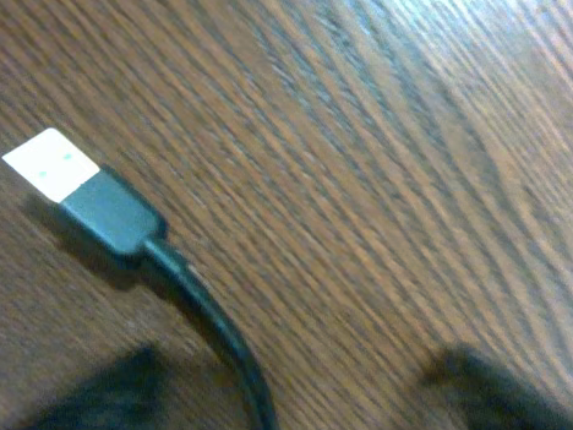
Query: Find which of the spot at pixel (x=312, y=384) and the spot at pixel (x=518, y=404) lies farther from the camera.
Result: The spot at pixel (x=312, y=384)
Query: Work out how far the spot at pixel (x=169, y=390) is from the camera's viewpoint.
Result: 10.0 cm
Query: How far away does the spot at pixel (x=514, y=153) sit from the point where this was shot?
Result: 9.0 cm
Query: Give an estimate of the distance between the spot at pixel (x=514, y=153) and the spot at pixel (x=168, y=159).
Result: 8.1 cm
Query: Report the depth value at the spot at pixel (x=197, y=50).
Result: 9.1 cm
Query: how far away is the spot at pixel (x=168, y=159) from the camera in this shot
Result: 9.4 cm
